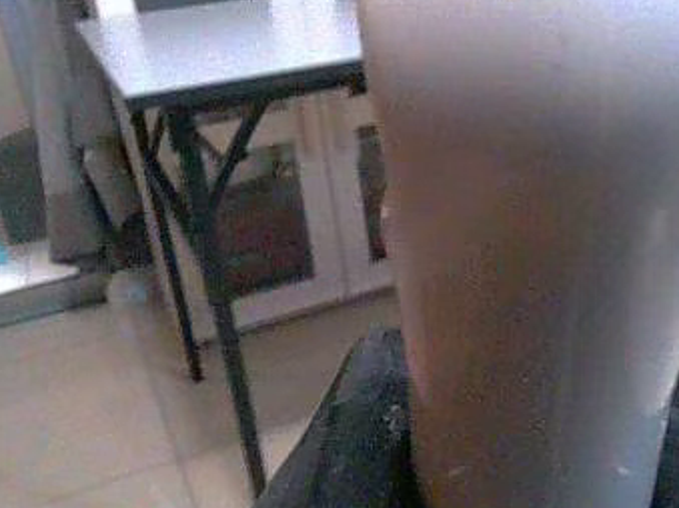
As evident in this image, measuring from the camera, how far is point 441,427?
60 millimetres

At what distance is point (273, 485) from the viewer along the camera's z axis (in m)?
0.072

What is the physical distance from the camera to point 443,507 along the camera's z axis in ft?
0.211

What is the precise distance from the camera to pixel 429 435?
0.204ft

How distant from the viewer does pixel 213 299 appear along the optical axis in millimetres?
913

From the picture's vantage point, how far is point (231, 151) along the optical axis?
95.6 cm

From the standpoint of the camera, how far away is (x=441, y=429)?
0.060 metres
